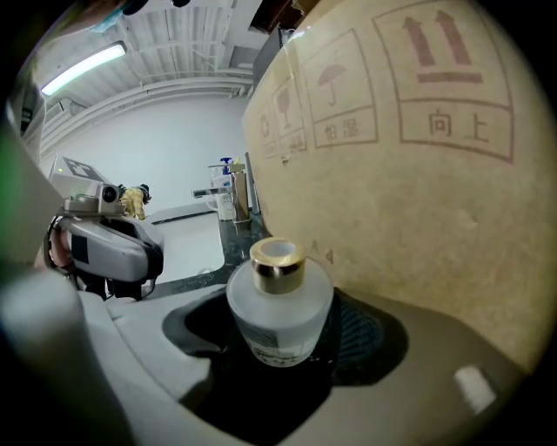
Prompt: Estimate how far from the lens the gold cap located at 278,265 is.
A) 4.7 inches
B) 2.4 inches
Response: B

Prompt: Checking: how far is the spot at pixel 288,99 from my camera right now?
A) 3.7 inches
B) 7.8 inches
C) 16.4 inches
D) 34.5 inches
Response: A

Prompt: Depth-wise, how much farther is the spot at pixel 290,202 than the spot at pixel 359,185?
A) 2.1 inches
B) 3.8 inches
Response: B

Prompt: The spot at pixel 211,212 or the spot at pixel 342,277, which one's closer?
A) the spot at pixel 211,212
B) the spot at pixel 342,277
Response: B

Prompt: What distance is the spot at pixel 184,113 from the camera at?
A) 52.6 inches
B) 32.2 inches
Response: A

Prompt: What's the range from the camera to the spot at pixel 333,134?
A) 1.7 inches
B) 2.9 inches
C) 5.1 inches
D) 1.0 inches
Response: B

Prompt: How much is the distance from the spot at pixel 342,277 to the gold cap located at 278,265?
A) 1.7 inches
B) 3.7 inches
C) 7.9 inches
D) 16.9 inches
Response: B

